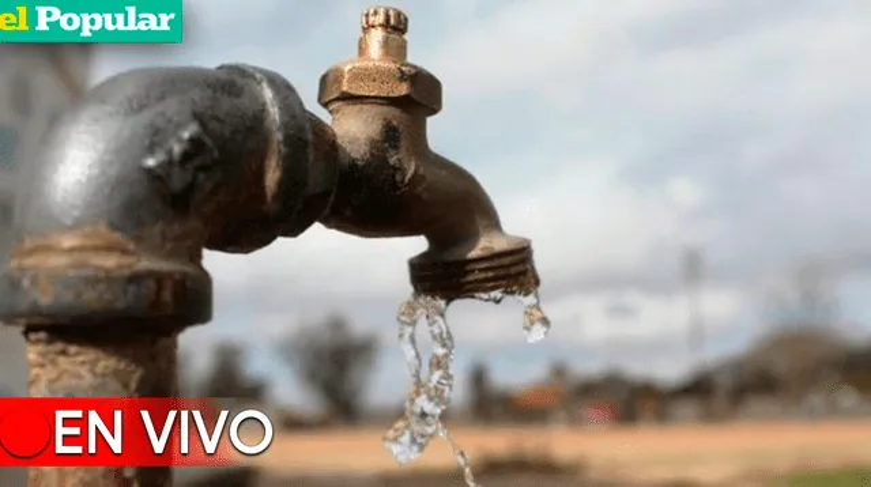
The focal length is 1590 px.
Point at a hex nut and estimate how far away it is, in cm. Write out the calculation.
Location: (380, 83)
Edges: (320, 80), (440, 86)
Apparent size = sqrt((440 - 320)^2 + (86 - 80)^2) = 120 px
True size: about 2.5 cm
Distance from the camera = focal length * true size / apparent size = 1590 * 2.5 / 120 = 33.1 cm
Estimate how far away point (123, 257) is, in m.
0.271
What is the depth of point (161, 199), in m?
0.277
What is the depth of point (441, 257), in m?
0.342
